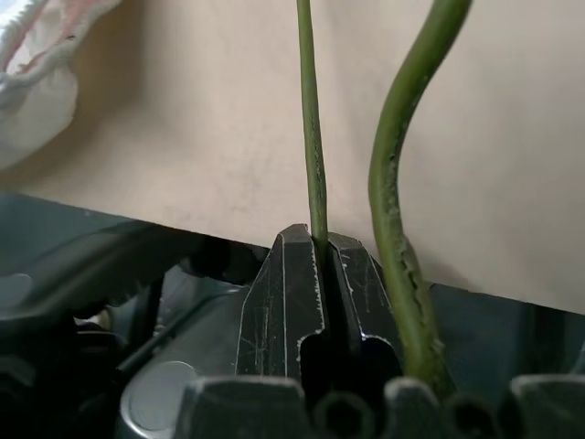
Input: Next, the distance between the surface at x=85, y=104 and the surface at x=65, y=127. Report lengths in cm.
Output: 1.3cm
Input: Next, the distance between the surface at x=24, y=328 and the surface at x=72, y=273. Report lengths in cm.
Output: 7.0cm
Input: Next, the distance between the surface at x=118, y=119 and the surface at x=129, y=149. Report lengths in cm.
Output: 1.5cm
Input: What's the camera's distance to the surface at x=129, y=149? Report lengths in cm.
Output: 14.5cm
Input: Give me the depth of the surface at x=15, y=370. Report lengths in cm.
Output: 26.7cm
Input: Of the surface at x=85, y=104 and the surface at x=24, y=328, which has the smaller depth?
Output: the surface at x=85, y=104
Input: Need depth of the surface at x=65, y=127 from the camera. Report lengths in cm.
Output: 15.1cm
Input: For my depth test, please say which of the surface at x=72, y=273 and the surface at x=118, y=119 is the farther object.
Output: the surface at x=72, y=273
